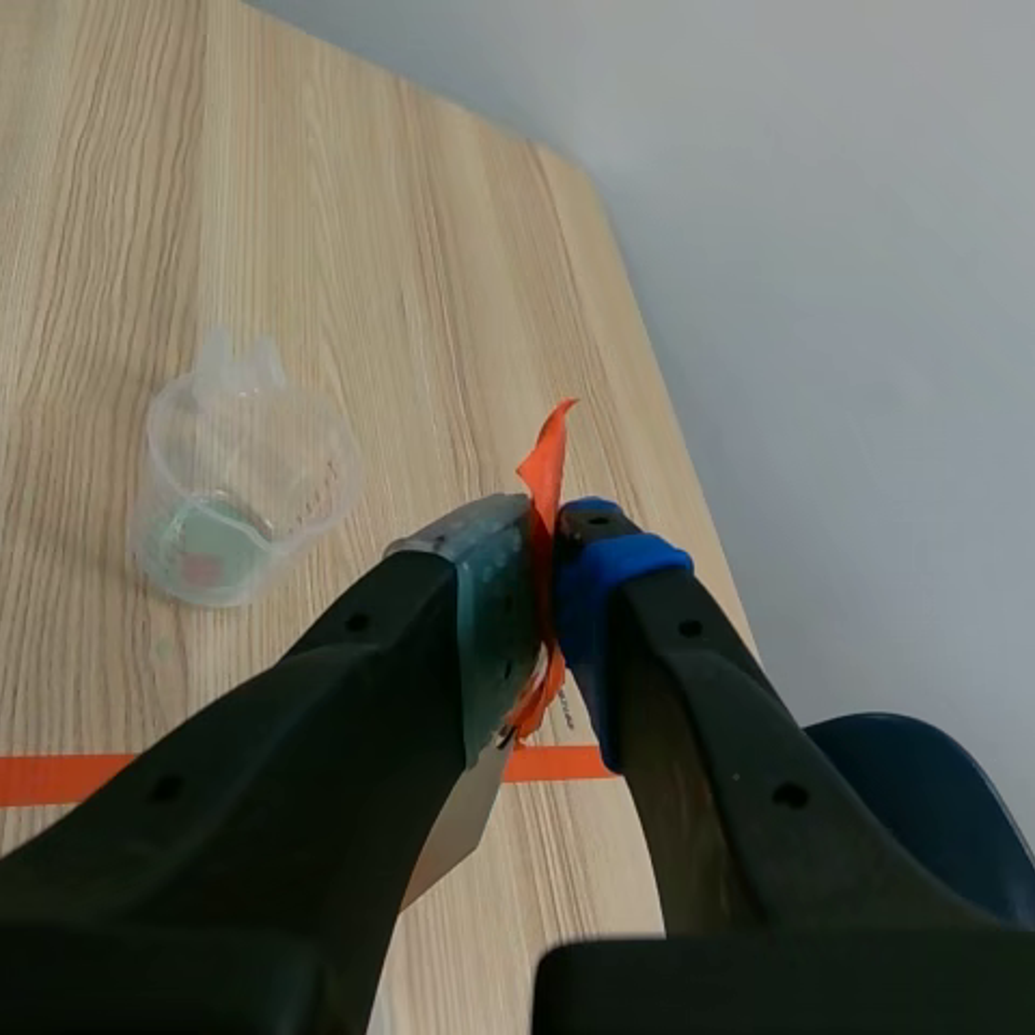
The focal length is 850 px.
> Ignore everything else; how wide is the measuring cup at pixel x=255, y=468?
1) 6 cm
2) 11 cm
2
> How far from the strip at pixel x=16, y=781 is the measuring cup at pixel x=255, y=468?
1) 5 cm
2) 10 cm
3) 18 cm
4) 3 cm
3
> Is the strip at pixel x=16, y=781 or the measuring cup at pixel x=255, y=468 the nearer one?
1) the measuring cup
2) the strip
2
